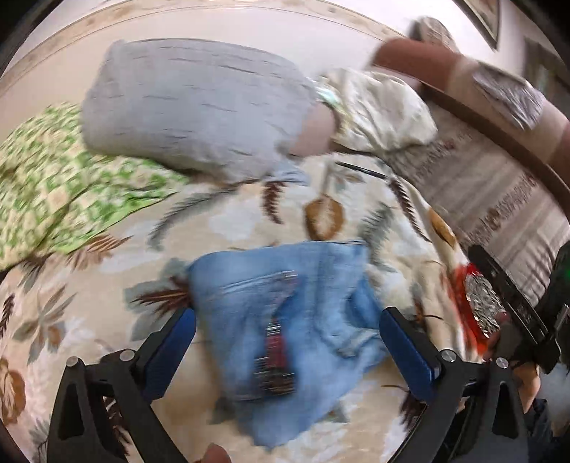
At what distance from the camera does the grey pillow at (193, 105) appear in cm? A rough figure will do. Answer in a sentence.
It's roughly 38 cm from the lens.
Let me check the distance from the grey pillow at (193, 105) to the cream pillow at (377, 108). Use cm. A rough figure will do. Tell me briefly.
About 55 cm apart.
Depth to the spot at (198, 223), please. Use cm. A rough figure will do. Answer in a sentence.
That's 38 cm.
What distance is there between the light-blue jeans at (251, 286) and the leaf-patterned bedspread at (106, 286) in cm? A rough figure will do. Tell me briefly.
About 25 cm apart.
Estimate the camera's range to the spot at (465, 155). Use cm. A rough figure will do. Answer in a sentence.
I'd say 46 cm.
